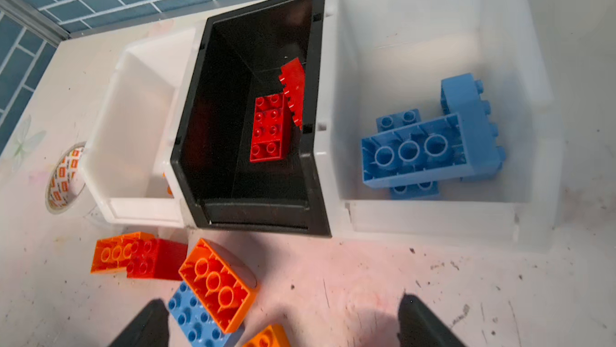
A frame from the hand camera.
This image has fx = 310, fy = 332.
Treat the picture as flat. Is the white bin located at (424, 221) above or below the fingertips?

above

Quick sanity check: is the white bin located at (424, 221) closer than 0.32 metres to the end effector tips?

yes

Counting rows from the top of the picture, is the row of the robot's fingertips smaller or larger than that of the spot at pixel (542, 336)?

smaller

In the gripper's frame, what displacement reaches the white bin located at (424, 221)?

0.091 metres to the right; 0.041 metres down; 0.086 metres forward

